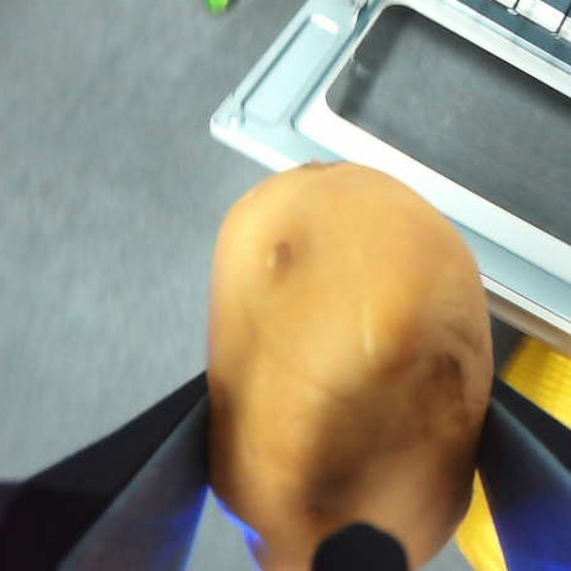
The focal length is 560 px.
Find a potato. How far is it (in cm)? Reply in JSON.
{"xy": [351, 361], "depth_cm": 8.5}
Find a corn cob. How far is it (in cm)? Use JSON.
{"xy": [546, 393], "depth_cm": 26.9}
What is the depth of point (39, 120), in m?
0.30
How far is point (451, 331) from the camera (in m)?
0.10
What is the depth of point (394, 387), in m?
0.09
